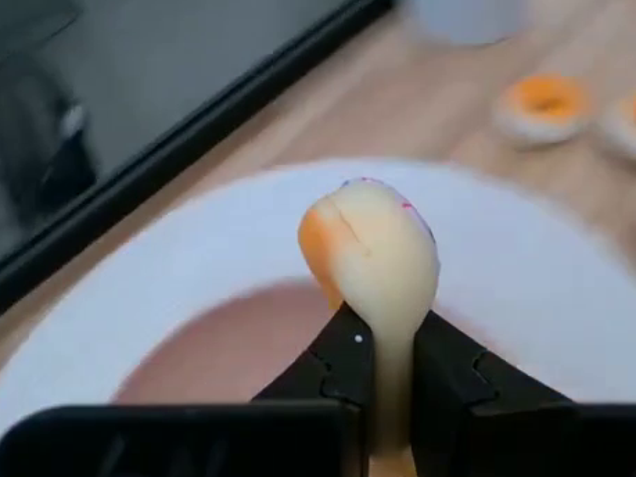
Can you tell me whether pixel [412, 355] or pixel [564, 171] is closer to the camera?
pixel [412, 355]

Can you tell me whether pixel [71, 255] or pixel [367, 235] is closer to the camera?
pixel [367, 235]

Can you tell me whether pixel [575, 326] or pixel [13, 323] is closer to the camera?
pixel [575, 326]

